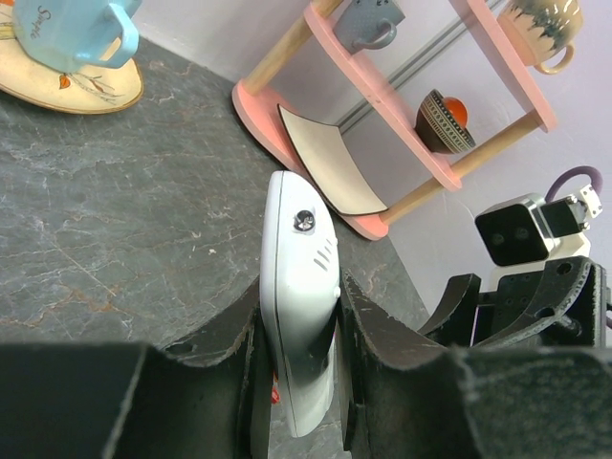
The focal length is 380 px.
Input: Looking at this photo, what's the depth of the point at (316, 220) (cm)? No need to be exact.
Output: 10 cm
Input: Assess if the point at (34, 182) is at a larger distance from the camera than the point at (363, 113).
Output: no
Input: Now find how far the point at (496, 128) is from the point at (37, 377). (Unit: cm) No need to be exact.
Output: 86 cm
